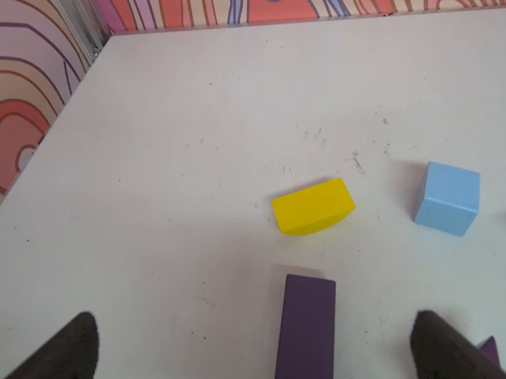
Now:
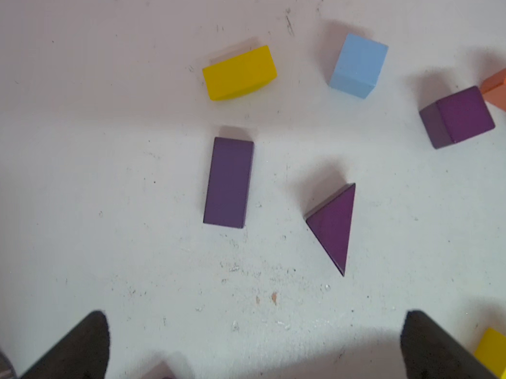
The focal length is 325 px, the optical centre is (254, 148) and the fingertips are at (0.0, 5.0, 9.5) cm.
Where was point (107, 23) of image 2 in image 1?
[174, 165]
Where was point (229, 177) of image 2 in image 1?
[307, 331]
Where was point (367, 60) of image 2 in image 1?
[460, 186]
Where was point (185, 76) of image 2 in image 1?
[249, 212]
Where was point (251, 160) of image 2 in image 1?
[333, 310]
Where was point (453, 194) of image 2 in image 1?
out of view
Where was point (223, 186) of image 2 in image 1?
[300, 345]
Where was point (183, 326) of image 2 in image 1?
out of view
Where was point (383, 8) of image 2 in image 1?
[455, 150]
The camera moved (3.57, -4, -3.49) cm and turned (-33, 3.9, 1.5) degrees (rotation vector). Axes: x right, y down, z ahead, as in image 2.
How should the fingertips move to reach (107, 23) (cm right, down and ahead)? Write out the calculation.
Match in image 1: (174, 165)
Lens distortion: small, but non-square pixels can throw off triangulation
Depth by eye ≈ 27.6 cm
Right of the camera ≈ -12.5 cm
Down from the camera ≈ -10.0 cm
From the fingertips = (right, down, depth) - fingertips = (-12.5, -10.0, 27.6) - (0.0, 5.0, 9.5) = (-12.5, -15.0, 18.1) cm
Between the fingers? no
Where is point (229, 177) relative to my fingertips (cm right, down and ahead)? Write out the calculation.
Match in image 1: (307, 331)
Lens distortion: small
With the camera's turn undone = (307, 331) rotated by (33, -3.9, -1.5) degrees = (281, 126)
Disparity in x = 281 - 229 = 52 px
Pixels from centre = 281 - 254 = 27 px
Depth = (focal length * move right - pixels from centre * move ahead) / disparity = (325 * 3.57 - 27 * (-3.49)) / 52 = (1160.25 - (-94.23)) / 52 = 1254.48 / 52 = 24.1 cm
Right of the camera = (x - centre x) * depth / focal length = (229 - 254) * 24.1 / 325 = -1.9 cm
Down from the camera = (y - centre y) * depth / focal length = (177 - 148) * 24.1 / 325 = 2.2 cm
From the fingertips = (right, down, depth) - fingertips = (-1.9, 2.2, 24.1) - (0.0, 5.0, 9.5) = (-1.9, -2.8, 14.6) cm
Between the fingers? no
